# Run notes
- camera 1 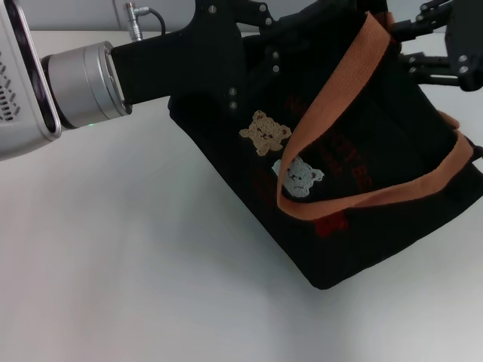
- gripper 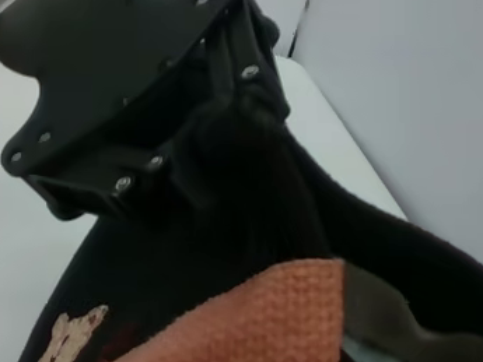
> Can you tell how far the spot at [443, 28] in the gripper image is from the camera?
About 72.2 centimetres.
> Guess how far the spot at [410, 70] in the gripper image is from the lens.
About 76.1 centimetres.
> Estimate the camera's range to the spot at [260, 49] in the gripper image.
About 22.1 centimetres.
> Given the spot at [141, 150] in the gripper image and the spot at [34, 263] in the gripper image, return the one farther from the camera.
The spot at [34, 263] in the gripper image.
